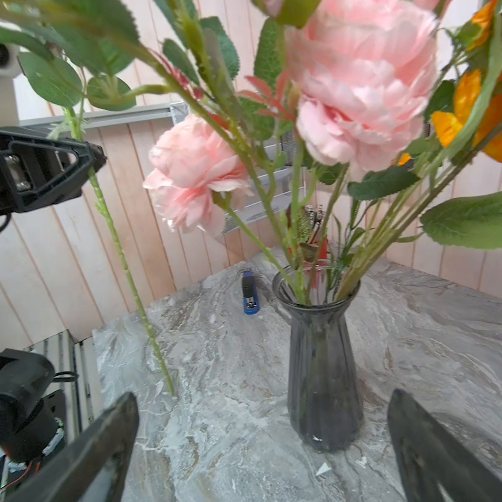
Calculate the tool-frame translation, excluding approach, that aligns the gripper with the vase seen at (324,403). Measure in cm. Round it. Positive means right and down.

[7, 22]

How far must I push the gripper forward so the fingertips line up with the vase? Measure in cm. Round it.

16

